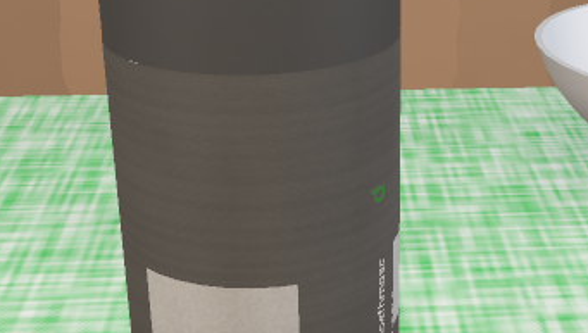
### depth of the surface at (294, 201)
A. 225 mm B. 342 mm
A

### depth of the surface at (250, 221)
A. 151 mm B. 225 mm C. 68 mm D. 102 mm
B

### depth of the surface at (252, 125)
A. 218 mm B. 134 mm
A

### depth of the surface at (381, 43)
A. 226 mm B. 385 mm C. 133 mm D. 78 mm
A

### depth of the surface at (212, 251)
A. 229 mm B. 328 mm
A

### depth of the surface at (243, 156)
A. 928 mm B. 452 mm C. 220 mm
C

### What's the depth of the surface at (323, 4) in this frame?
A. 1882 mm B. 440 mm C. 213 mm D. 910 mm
C

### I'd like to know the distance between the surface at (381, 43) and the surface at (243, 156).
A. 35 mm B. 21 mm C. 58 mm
A

